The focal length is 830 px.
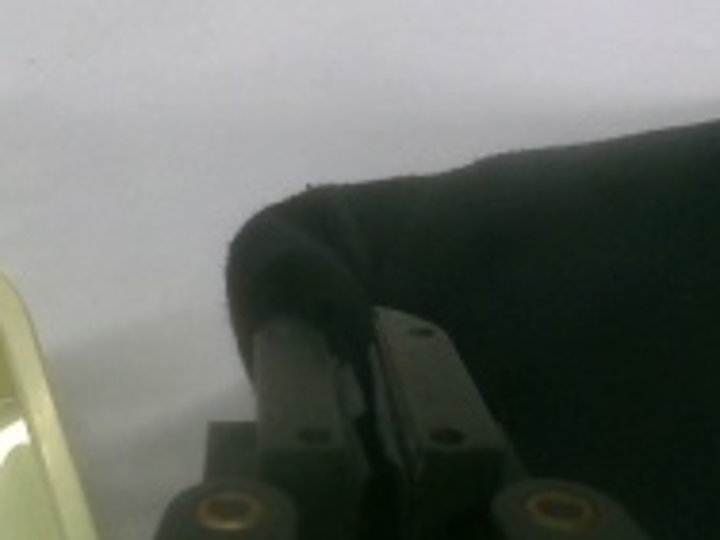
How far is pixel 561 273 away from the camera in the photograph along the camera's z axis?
235 mm

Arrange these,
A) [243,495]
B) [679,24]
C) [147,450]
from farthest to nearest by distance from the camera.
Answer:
[679,24] > [147,450] > [243,495]

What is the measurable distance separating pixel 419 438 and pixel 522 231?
161 mm

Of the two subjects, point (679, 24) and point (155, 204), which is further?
point (679, 24)

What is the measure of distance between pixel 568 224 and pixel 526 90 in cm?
5.3

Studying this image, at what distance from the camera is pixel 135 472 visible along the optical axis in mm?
215

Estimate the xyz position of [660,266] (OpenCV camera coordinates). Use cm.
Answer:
(8.3, 0.0, 24.3)

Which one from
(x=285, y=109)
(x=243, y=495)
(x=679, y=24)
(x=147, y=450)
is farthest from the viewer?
(x=679, y=24)

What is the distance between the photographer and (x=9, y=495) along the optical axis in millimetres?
205

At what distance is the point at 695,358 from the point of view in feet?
0.783

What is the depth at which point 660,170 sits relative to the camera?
0.838 ft

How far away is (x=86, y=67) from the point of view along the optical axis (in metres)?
0.240

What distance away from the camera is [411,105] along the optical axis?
261 mm

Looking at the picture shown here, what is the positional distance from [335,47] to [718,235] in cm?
12.5

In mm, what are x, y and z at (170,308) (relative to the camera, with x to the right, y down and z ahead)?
(-53, 11, 228)

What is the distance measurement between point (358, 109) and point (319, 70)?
1.7cm

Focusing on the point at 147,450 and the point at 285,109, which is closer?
the point at 147,450

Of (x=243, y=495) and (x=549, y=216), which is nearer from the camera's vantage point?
(x=243, y=495)

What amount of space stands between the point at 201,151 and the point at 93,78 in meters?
0.038

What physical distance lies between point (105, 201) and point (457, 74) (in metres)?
0.115

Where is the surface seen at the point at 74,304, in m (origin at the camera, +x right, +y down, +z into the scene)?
(-0.079, 0.009, 0.222)

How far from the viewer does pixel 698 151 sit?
26.2 centimetres

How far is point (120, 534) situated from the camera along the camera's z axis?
0.688 feet
